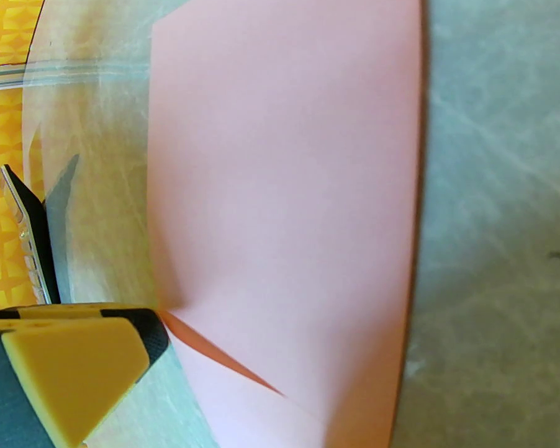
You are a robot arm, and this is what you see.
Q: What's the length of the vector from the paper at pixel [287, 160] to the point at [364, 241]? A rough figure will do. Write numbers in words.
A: Twenty-four millimetres
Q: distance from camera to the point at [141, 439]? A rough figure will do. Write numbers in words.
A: Two hundred twenty-one millimetres
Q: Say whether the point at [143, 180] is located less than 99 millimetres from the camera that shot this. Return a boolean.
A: False
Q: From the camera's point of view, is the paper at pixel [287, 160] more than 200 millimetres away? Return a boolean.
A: False
